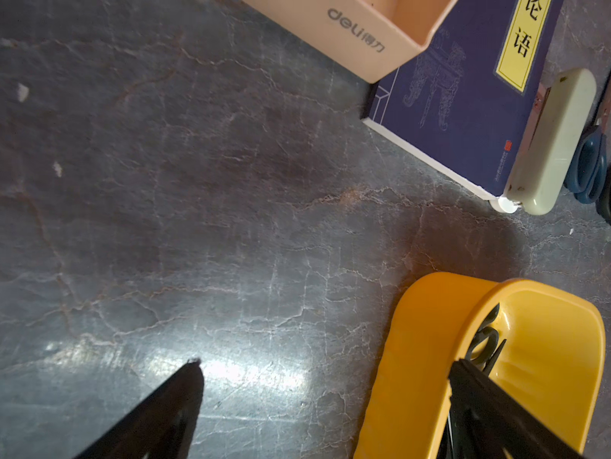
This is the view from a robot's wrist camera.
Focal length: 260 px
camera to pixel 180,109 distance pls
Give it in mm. About 132 millimeters from the camera.
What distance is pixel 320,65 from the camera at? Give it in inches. Estimated at 5.9 inches.
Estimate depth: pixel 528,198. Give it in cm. The camera is 17.8 centimeters from pixel 528,198.
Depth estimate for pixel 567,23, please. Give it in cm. Estimated at 21.9 centimeters.
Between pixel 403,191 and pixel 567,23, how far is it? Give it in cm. I'd say 23.8 centimeters.
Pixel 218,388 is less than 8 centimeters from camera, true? No
